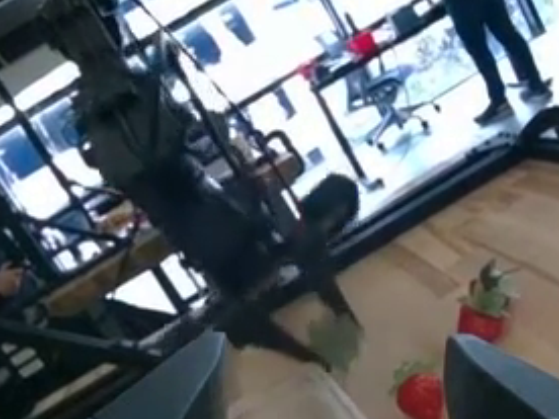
How far back from the lens is pixel (507, 341) in m? Roughly is fine. 0.46
i need the depth for pixel (19, 233)
I need it in m. Roughly is fine. 2.00
From the camera, how far is pixel (292, 27) in m? Roughly is fine. 3.88
how far between pixel (19, 233) and pixel (329, 324)
I need it in m. Roughly is fine. 1.75
Camera-to-pixel (329, 324) range in m? Roughly is fine. 0.46
Is pixel (406, 229) nearer the camera than pixel (371, 15) is? Yes
